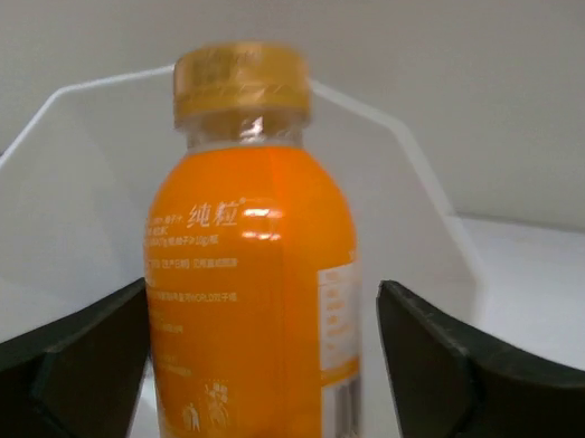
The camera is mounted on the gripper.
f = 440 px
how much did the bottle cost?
Can't tell from the photo.
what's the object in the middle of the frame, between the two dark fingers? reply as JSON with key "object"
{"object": "bottle"}
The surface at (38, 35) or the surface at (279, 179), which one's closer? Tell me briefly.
Looks like the surface at (279, 179).
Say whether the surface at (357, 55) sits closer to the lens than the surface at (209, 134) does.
No.
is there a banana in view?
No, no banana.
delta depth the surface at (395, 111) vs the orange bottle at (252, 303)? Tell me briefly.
Depth difference is 315 mm.
